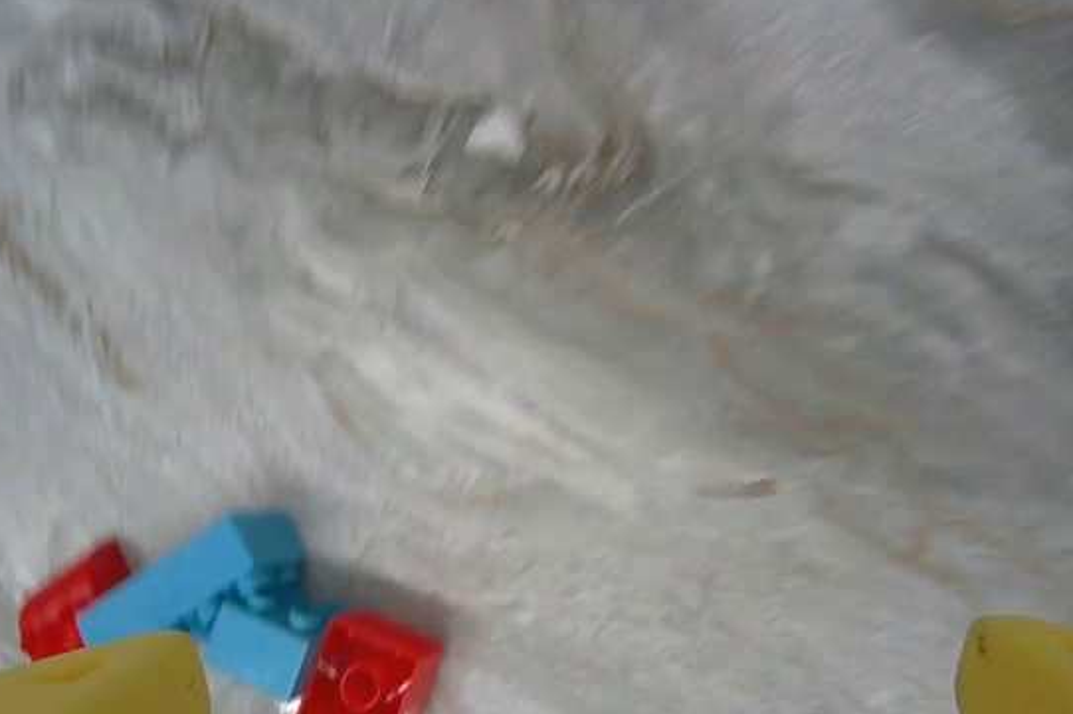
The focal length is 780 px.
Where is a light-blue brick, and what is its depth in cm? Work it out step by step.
Pixel: (181, 590)
Edge pixels: (170, 552), (211, 619)
Span in pixels = sqrt((211 - 170)^2 + (619 - 552)^2) = 79 px
True span: about 2.5 cm
Distance = focal length * true span / span in pixels = 780 * 2.5 / 79 = 24.7 cm
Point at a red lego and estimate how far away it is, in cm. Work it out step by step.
Pixel: (375, 673)
Edge pixels: (316, 660), (425, 705)
Span in pixels = sqrt((425 - 316)^2 + (705 - 660)^2) = 118 px
True span: about 3.6 cm
Distance = focal length * true span / span in pixels = 780 * 3.6 / 118 = 23.8 cm
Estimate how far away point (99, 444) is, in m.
0.289
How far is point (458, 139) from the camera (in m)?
0.278
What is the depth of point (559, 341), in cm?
25.7
